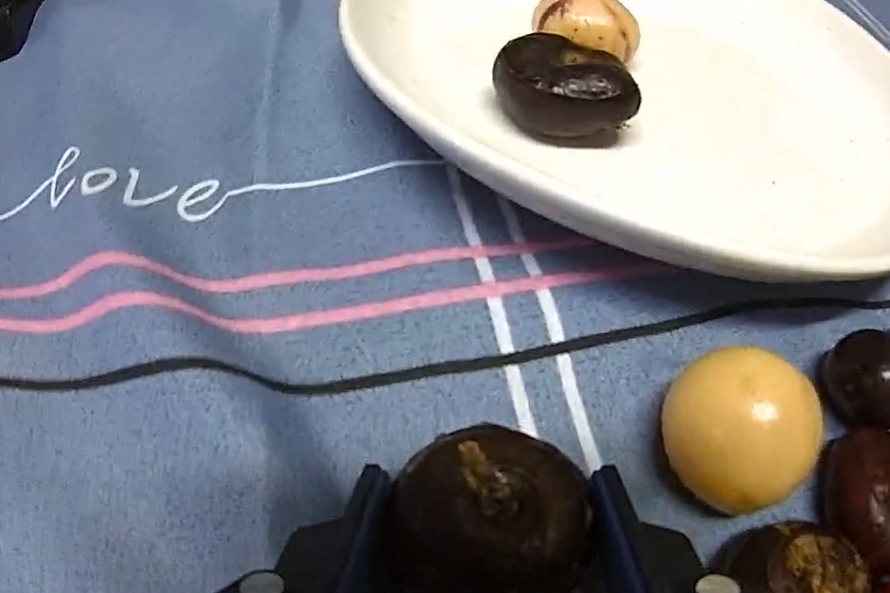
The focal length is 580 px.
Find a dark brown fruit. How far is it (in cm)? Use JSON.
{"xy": [488, 526], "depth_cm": 10.0}
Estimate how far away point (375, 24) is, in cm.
18.4
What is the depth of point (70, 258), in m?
0.14
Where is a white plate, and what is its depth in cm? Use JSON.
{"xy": [819, 224], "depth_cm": 17.6}
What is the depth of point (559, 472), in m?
0.11
